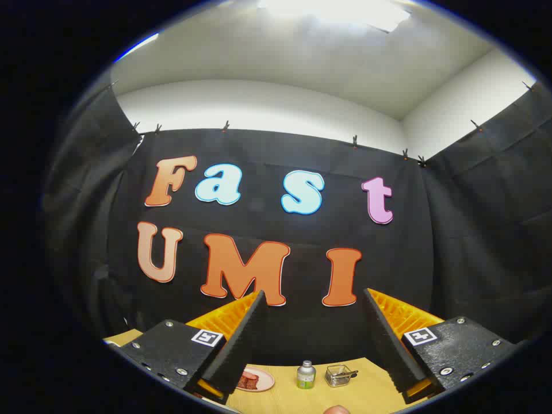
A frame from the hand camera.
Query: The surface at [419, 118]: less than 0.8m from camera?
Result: No.
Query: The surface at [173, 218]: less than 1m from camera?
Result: Yes.
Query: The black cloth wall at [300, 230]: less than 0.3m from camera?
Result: No.
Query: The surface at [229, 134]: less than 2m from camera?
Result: Yes.
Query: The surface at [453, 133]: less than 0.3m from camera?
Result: No.
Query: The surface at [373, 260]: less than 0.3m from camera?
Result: No.
